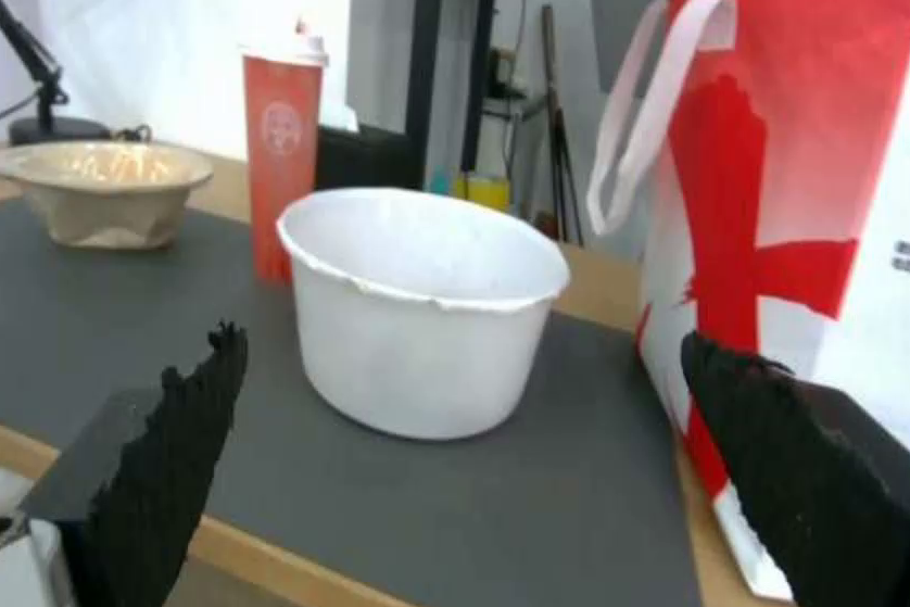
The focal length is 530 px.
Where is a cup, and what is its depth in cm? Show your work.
Pixel: (282, 68)
Edge pixels: (248, 159), (315, 159)
Apparent span = 315 − 248 = 67 px
True span ≈ 6.7 cm
Depth = focal length × true span ÷ apparent span = 530 × 6.7 ÷ 67 = 53.0 cm
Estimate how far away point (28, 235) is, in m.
0.582
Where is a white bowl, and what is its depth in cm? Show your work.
Pixel: (424, 349)
Edge pixels: (293, 270), (534, 353)
Apparent span = √((534 − 293)² + (353 − 270)²) = 255 px
True span ≈ 18.1 cm
Depth = focal length × true span ÷ apparent span = 530 × 18.1 ÷ 255 = 37.6 cm
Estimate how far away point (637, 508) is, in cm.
36.9
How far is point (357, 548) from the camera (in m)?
0.304
